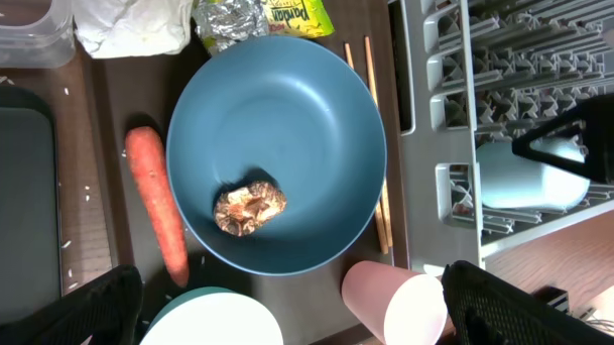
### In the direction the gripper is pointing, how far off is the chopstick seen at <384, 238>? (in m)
approx. 0.229 m

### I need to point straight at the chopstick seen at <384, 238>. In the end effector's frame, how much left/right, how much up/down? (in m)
right by 0.104 m / down by 0.171 m

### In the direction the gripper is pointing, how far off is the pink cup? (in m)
approx. 0.131 m

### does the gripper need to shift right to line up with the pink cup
yep

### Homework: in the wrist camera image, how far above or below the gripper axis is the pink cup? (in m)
down by 0.153 m

